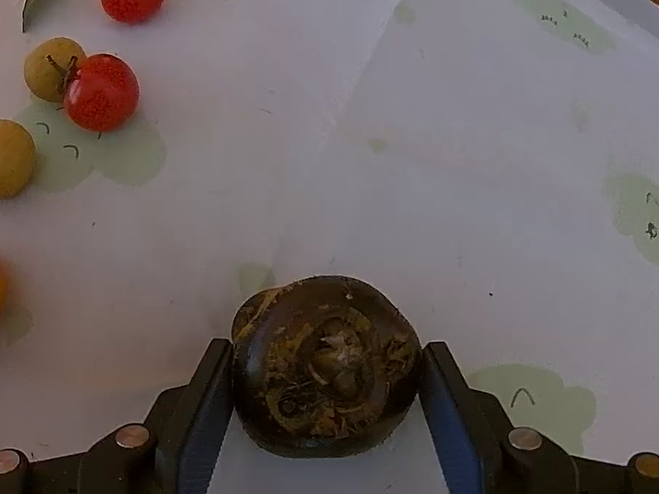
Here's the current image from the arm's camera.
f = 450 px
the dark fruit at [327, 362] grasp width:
4.6cm
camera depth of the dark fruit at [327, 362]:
10.1cm
